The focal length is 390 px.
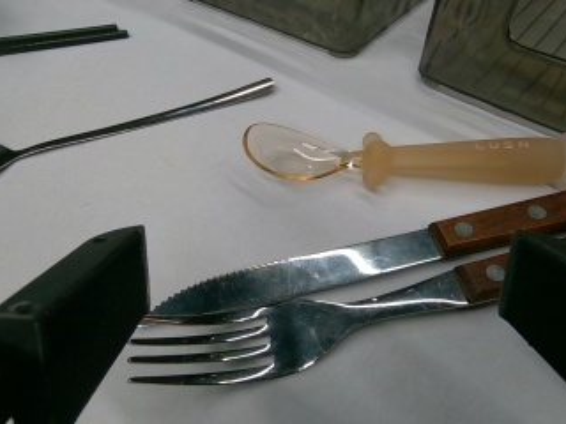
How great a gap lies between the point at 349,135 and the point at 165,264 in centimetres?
9.9

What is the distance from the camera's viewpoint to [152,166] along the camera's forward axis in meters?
0.177

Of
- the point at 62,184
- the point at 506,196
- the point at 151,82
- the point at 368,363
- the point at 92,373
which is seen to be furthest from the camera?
the point at 151,82

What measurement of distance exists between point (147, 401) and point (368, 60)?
0.192 meters

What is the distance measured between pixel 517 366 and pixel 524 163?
7.6cm

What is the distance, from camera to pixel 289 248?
144 millimetres

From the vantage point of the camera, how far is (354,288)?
132 millimetres

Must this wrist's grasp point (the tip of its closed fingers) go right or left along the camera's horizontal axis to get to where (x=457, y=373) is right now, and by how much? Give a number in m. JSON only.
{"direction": "right", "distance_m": 0.042}

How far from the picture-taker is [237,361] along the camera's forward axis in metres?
0.120

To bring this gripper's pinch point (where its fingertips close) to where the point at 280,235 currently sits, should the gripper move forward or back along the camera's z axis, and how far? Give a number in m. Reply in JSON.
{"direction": "forward", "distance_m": 0.036}

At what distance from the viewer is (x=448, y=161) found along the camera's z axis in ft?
0.496

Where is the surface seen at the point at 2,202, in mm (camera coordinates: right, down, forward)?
(-126, -4, 172)

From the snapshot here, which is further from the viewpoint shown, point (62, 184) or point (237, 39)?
point (237, 39)

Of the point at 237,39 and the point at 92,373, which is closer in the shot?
the point at 92,373

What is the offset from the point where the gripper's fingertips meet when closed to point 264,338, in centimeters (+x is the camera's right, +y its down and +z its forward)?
(-1.5, 3.4, 1.1)

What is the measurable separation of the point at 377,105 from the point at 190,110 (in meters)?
0.095

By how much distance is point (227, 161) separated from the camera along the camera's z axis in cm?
17.5

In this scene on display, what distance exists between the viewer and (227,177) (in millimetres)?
169

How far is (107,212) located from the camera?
0.534 feet

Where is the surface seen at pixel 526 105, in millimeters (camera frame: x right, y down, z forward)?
(107, -47, 168)

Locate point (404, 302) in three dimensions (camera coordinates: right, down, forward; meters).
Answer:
(0.039, 0.030, 0.125)

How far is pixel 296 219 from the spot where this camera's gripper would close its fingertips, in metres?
0.040

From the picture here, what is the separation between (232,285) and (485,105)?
14.4cm

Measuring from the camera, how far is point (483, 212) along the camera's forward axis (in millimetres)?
138

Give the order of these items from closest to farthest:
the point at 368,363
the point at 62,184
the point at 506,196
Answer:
the point at 368,363 < the point at 506,196 < the point at 62,184

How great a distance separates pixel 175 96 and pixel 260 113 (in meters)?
0.051
